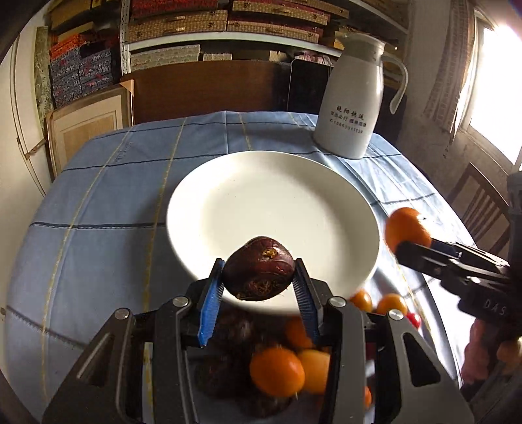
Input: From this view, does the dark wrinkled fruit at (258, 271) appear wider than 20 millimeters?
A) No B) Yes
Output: B)
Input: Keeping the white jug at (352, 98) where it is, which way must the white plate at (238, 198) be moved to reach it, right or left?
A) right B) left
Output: A)
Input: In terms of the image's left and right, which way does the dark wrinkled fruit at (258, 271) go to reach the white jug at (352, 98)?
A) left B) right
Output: B)
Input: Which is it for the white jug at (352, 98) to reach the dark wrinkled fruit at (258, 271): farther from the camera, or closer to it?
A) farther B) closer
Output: B)
